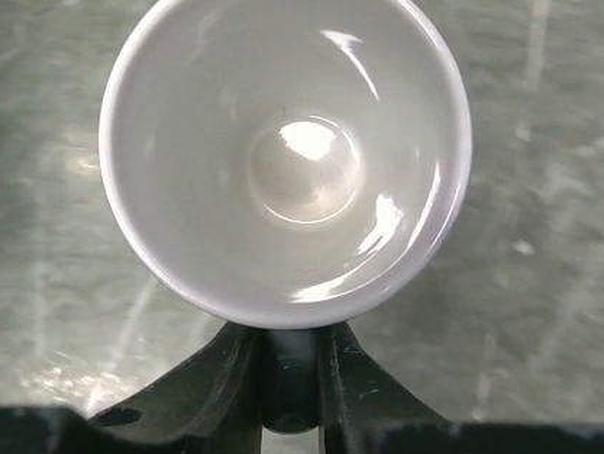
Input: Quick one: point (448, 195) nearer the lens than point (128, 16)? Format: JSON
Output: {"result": true}
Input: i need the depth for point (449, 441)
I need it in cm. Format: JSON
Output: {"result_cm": 3.3}
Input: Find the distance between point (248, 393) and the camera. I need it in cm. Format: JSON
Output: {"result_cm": 9.9}
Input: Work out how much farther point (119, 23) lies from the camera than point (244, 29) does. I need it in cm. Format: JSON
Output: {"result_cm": 16.2}
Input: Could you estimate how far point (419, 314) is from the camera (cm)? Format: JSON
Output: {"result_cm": 27.0}
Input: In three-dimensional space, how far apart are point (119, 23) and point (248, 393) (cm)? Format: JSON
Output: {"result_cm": 22.7}
